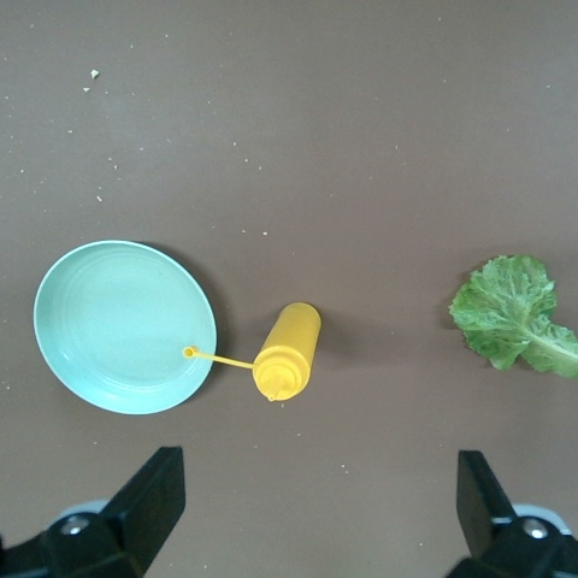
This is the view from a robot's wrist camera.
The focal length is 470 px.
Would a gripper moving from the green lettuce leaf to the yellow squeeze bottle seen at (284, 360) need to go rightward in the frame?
no
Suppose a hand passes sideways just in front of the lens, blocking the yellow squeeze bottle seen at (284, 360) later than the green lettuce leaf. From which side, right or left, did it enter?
right
